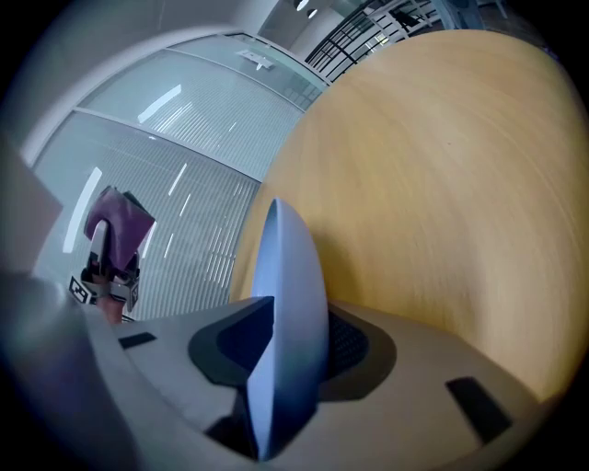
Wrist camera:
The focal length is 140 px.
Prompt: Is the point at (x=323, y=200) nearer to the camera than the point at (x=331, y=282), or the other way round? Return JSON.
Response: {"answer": "point at (x=331, y=282)"}

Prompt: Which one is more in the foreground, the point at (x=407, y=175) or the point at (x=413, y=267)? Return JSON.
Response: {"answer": "point at (x=413, y=267)"}

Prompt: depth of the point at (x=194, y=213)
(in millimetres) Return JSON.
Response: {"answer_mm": 612}

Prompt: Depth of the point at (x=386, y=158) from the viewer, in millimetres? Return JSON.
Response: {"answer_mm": 124}

